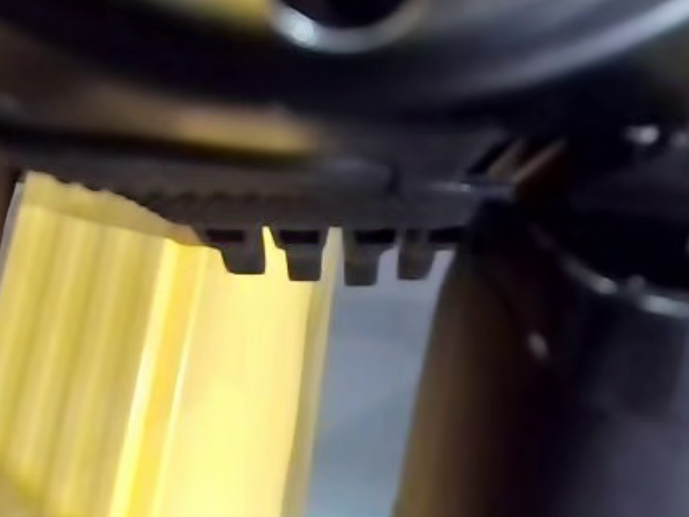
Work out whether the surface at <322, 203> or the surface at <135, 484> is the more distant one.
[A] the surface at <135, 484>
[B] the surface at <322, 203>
[A]
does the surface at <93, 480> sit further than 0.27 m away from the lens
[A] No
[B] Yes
[A]
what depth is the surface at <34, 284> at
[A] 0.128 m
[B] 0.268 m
[A]
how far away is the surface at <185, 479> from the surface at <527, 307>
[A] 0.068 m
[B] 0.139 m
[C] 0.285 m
[B]
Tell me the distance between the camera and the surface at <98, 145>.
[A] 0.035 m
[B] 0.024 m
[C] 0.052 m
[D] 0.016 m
[C]
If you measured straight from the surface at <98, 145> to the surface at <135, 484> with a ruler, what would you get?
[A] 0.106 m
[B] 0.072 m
[A]
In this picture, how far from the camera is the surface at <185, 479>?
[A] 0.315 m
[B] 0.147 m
[B]
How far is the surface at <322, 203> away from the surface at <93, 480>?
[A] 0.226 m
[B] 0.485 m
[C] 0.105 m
[C]
